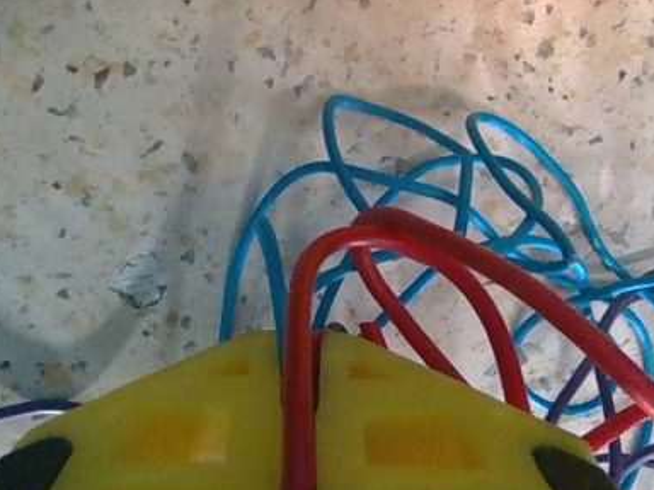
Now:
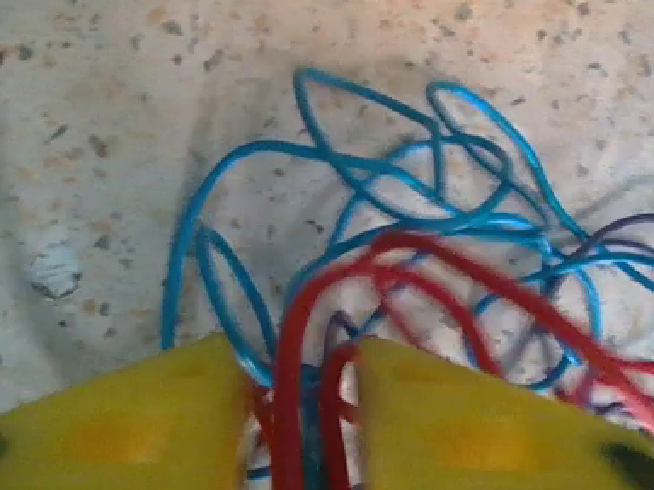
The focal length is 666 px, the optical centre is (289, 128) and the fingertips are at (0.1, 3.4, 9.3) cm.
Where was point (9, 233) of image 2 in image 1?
[102, 242]
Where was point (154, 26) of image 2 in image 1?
[249, 49]
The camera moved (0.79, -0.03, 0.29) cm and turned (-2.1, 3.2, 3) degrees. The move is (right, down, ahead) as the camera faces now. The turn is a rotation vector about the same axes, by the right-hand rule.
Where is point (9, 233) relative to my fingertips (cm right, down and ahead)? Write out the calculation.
Same point in image 1: (102, 242)
Lens distortion: small
Corrected for the turn = (102, 242) rotated by (2.1, -3.2, -3) degrees = (68, 229)
Disparity in x = 68 - 9 = 59 px
Pixels from centre = 68 - 289 = -221 px
Depth = (focal length * move right - pixels from centre * move ahead) / disparity = (666 * 0.79 - (-221) * 0.29) / 59 = (526.14 - (-64.09)) / 59 = 590.23 / 59 = 10.0 cm
Right of the camera = (x - centre x) * depth / focal length = (9 - 289) * 10.0 / 666 = -4.2 cm
Down from the camera = (y - centre y) * depth / focal length = (233 - 128) * 10.0 / 666 = 1.6 cm
From the fingertips = (right, down, depth) - fingertips = (-4.2, 1.6, 10.0) - (0.1, 3.4, 9.3) = (-4.3, -1.8, 0.7) cm
Between the fingers? maybe
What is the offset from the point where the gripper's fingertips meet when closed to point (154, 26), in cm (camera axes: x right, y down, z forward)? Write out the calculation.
Same point in image 1: (249, 49)
Lens distortion: small
Corrected for the turn = (249, 49) rotated by (2.1, -3.2, -3) degrees = (206, 27)
Disparity in x = 206 - 154 = 52 px
Pixels from centre = 206 - 289 = -83 px
Depth = (focal length * move right - pixels from centre * move ahead) / disparity = (666 * 0.79 - (-83) * 0.29) / 52 = (526.14 - (-24.07)) / 52 = 550.21 / 52 = 10.6 cm
Right of the camera = (x - centre x) * depth / focal length = (154 - 289) * 10.6 / 666 = -2.1 cm
Down from the camera = (y - centre y) * depth / focal length = (26 - 128) * 10.6 / 666 = -1.6 cm
From the fingertips = (right, down, depth) - fingertips = (-2.1, -1.6, 10.6) - (0.1, 3.4, 9.3) = (-2.2, -5.0, 1.3) cm
Between the fingers? no
